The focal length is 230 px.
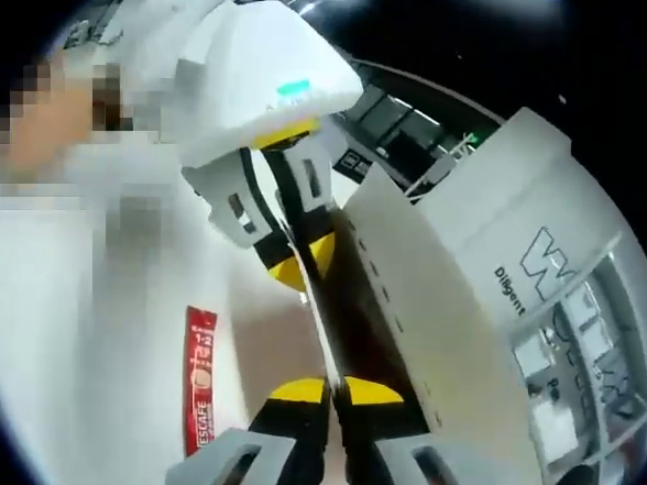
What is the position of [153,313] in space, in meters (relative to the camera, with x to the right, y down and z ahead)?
(-0.145, 0.055, 0.152)

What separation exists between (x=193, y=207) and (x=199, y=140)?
0.860ft

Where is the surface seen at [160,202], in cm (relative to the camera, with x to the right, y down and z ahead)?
(-21.4, -5.8, 25.0)

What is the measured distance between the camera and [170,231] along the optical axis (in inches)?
9.03

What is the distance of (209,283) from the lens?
0.21 meters

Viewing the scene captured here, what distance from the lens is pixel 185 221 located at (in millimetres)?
256

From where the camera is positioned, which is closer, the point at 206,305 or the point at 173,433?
the point at 173,433

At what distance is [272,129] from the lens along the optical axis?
0.07 metres

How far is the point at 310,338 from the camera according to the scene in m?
0.23

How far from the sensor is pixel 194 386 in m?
0.13

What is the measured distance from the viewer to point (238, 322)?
0.20 meters

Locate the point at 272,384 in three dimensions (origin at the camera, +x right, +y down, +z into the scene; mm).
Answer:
(-45, 120, 170)

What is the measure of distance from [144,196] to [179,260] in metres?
0.12

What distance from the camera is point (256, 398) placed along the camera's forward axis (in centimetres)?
15.2

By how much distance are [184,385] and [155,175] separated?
1.000 ft

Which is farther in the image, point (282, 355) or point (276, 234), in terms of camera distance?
point (282, 355)

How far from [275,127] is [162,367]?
0.575 ft

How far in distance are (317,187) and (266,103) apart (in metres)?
0.09

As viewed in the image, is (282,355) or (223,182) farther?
(282,355)

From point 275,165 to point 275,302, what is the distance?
162 mm

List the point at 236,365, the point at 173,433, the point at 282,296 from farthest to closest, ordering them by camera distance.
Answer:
1. the point at 282,296
2. the point at 236,365
3. the point at 173,433

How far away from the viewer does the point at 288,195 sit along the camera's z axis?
15.1cm

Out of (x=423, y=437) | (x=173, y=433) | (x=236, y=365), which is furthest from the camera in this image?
(x=236, y=365)
